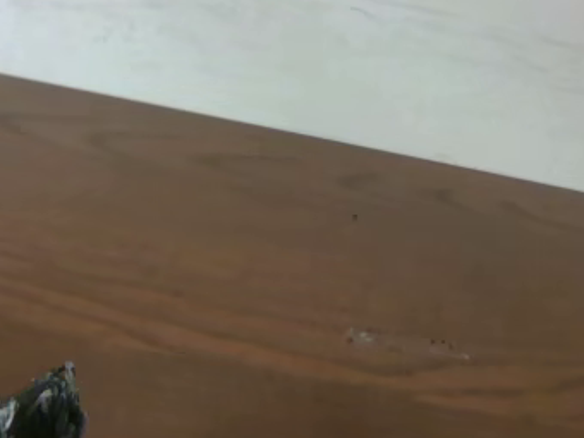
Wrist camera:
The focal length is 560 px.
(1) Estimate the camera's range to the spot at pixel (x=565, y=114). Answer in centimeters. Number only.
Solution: 56.5
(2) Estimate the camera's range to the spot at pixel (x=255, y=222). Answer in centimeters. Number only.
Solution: 45.1
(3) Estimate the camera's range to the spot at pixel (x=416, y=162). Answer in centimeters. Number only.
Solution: 59.9
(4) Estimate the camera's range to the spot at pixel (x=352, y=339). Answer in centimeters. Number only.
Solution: 35.0
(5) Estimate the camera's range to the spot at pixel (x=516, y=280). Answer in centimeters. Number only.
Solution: 43.3
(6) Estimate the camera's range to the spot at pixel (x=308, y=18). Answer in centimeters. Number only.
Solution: 54.7
